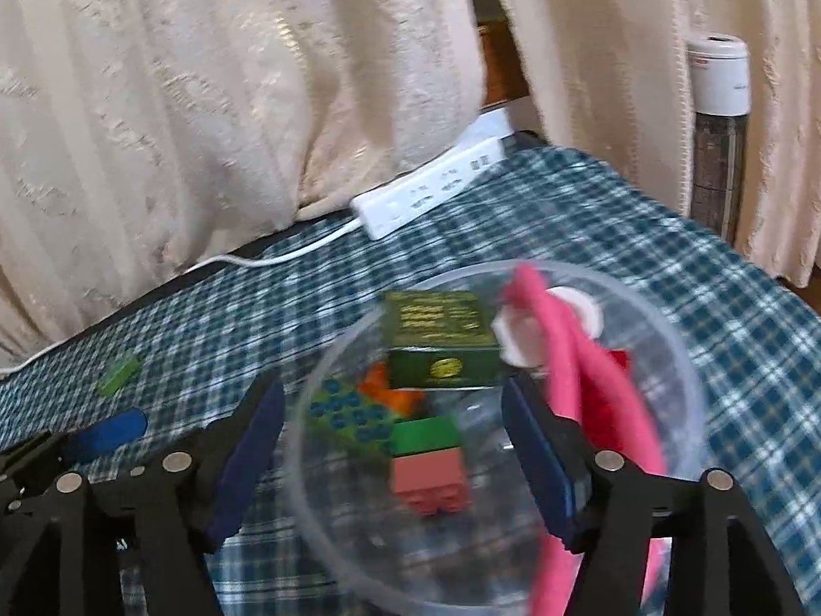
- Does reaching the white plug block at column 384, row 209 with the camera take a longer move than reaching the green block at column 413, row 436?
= yes
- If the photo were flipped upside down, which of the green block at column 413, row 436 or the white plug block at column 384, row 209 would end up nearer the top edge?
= the green block
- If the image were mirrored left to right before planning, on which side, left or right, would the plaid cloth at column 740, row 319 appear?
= left
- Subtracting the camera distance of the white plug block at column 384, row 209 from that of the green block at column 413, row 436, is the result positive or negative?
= negative
